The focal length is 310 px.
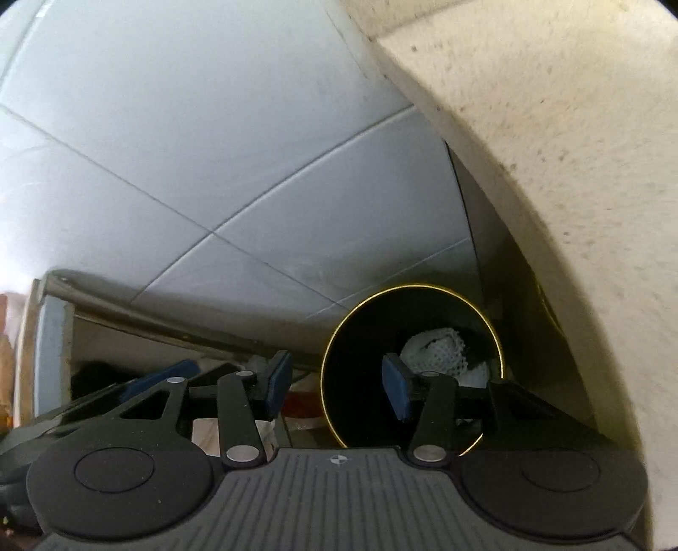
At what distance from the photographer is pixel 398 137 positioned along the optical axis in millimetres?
242

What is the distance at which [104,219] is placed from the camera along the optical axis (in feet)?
0.729

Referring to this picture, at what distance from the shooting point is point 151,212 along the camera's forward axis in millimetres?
237

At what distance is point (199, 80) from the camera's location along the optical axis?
157mm

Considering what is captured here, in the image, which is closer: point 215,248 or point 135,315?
point 215,248

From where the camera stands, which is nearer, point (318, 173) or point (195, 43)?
point (195, 43)

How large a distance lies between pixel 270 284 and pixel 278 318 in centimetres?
10.1

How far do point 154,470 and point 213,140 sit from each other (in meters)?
0.218

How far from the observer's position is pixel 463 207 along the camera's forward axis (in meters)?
0.346

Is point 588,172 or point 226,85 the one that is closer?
point 588,172

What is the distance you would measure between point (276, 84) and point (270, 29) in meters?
0.042

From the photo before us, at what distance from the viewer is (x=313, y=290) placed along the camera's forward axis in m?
0.429

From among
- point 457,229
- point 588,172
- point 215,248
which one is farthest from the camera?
point 457,229

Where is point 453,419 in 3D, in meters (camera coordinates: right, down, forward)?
(0.029, 0.033, 0.070)

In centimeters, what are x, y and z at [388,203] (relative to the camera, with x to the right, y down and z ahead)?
(5.2, -8.4, 31.3)

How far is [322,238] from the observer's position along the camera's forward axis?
1.109 feet

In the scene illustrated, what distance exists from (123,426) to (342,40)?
22.3cm

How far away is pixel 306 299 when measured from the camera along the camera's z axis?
443mm

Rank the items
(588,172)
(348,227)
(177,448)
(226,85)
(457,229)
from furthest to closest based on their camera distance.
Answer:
(457,229), (348,227), (226,85), (588,172), (177,448)

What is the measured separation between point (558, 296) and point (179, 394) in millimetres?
124

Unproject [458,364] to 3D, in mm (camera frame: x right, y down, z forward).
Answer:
(181, 118, 441)

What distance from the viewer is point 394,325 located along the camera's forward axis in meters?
0.469

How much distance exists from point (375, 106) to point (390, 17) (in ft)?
0.258
